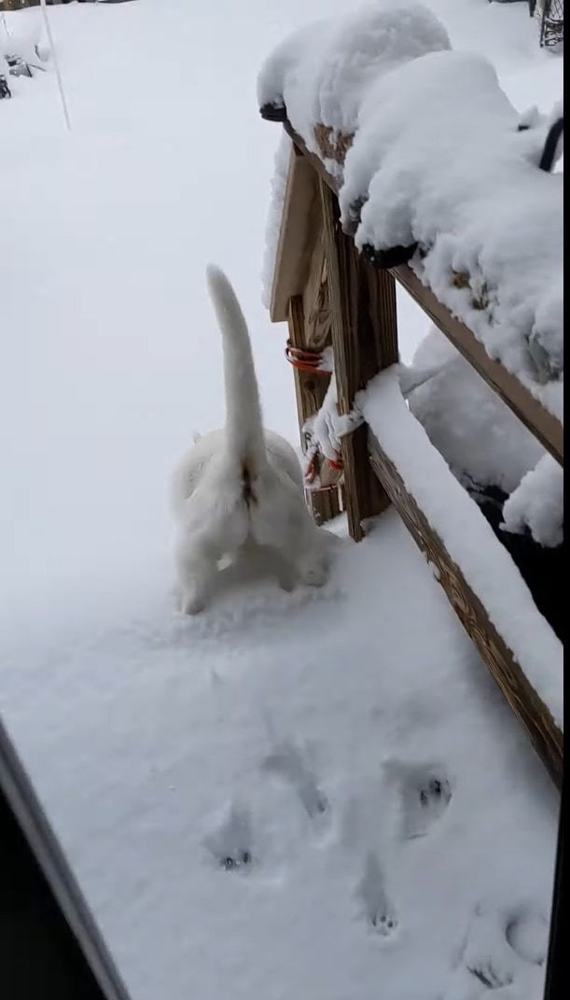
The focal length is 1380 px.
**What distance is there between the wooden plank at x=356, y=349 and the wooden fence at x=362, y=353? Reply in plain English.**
Best guess: 0.01 meters.

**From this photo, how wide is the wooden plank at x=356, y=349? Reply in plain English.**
Roughly 0.08 meters.

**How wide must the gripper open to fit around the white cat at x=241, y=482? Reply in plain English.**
0.18 meters wide.

